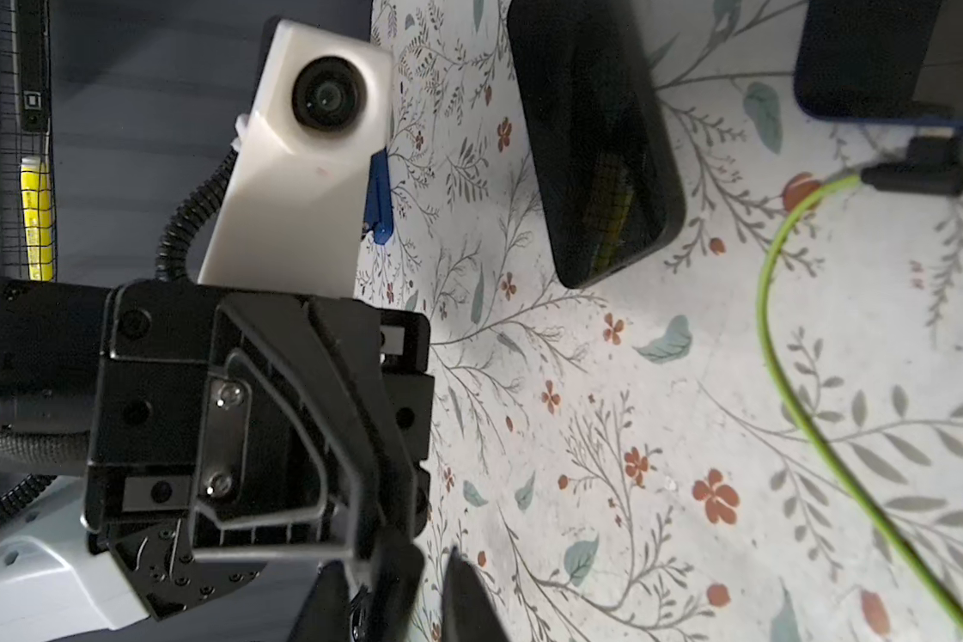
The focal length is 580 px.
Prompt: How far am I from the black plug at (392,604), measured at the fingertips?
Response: 0.3 cm

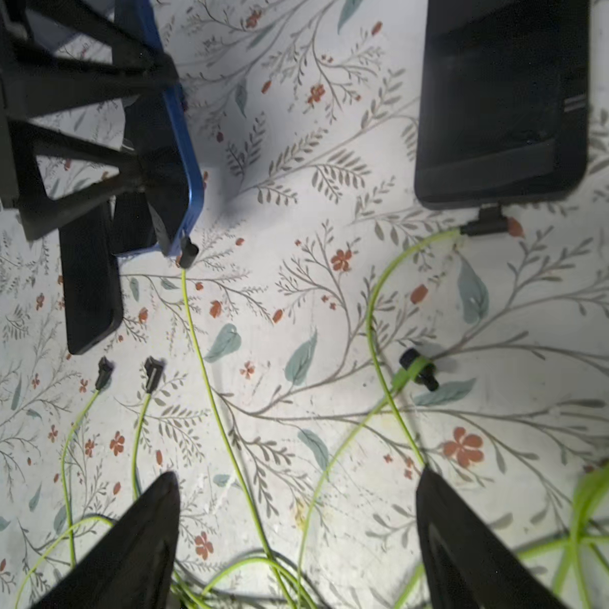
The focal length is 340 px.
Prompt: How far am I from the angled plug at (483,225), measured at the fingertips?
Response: 13.4 cm

